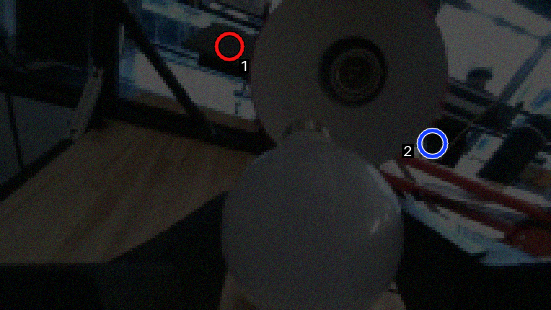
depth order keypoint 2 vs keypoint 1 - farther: keypoint 2
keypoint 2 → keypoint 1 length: 2.139 m
